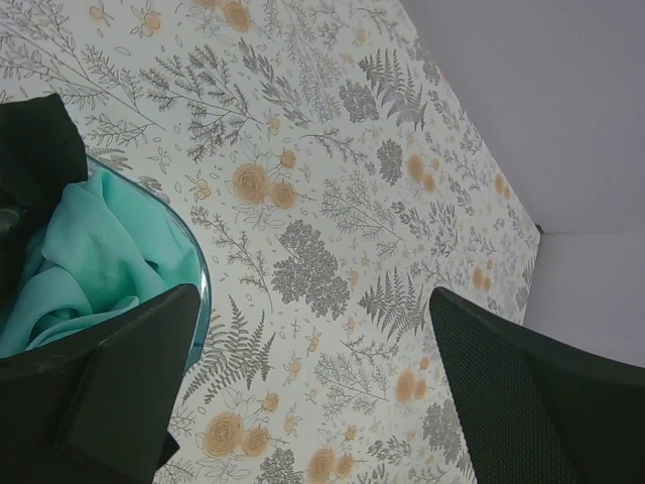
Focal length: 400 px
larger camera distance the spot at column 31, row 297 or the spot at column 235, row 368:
spot at column 235, row 368
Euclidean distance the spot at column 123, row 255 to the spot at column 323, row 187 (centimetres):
29.3
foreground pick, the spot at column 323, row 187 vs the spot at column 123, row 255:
spot at column 123, row 255
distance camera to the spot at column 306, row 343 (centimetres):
43.3
